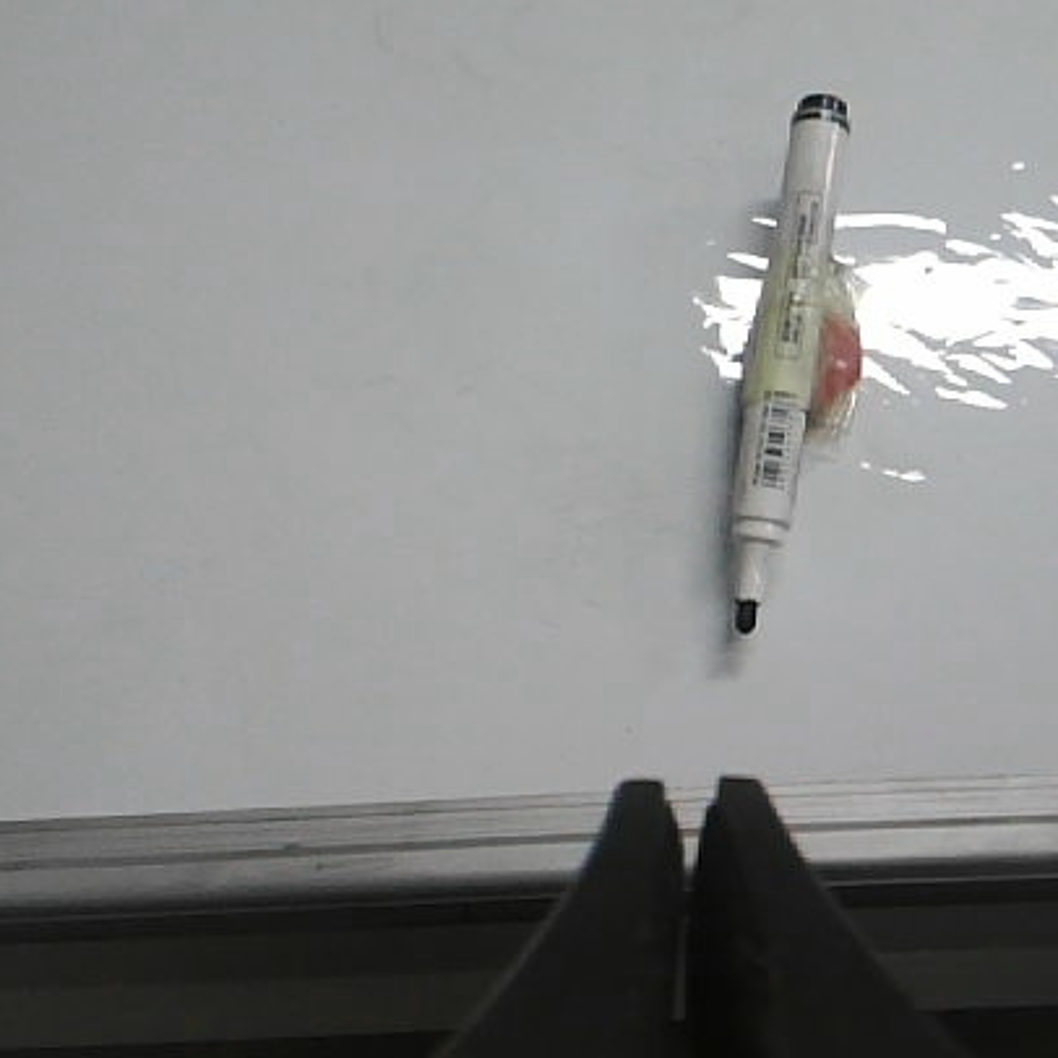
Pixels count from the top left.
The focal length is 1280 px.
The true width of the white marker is 1.7 cm.
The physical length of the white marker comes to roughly 13.7 cm.
